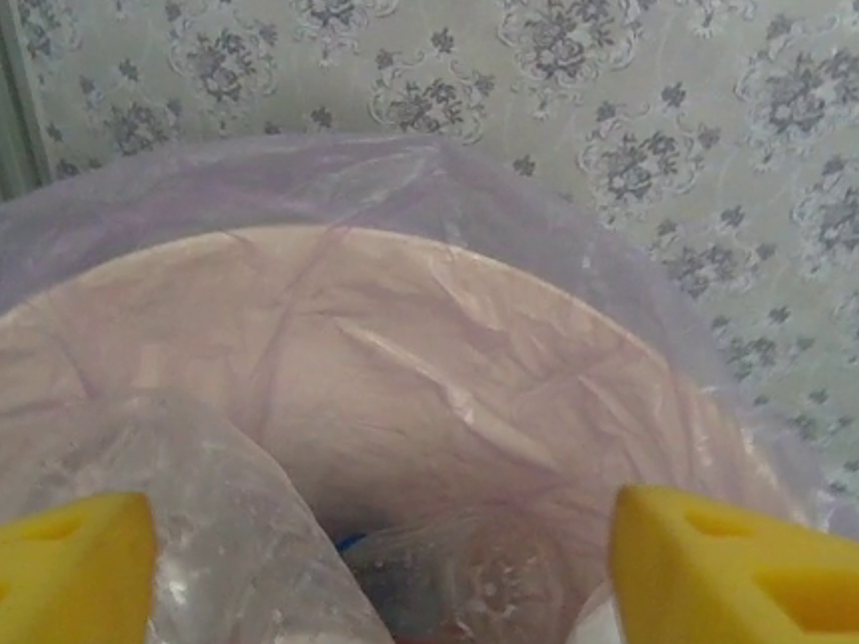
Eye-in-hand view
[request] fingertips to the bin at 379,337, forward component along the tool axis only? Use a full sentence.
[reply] Counting only the direction the gripper points, the bin at 379,337 is ahead of the jaw tips by 0.175m.
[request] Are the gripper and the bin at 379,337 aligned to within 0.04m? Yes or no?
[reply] no
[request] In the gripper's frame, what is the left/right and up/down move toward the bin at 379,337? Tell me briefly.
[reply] Move 0.001m right and 0.085m down.
